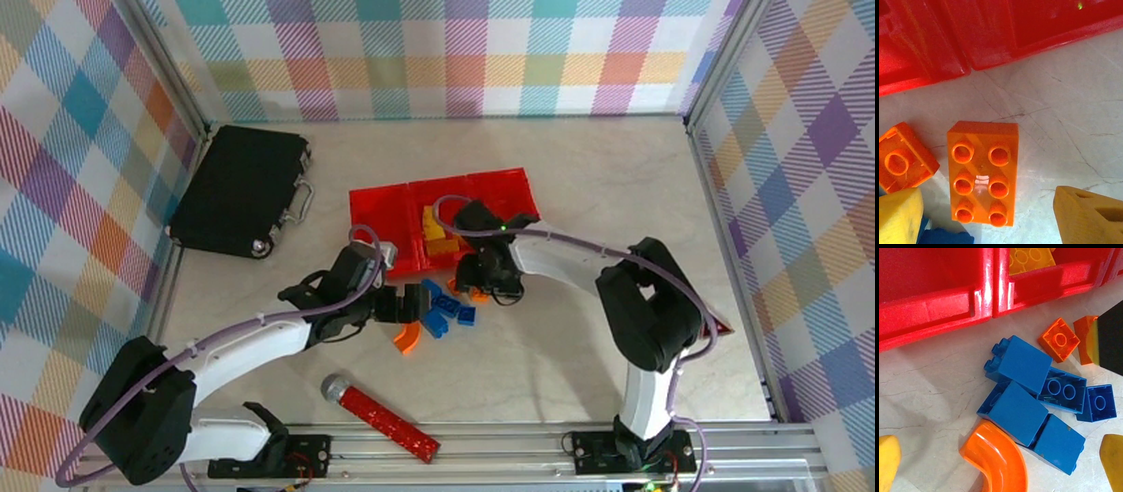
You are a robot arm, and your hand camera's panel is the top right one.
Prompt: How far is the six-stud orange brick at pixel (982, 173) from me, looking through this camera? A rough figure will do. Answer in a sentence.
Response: The distance from the camera to the six-stud orange brick at pixel (982, 173) is 9 cm.

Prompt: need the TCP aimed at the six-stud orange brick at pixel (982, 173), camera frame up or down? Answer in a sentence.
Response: In the wrist camera frame, the gripper points at the six-stud orange brick at pixel (982, 173) by going up.

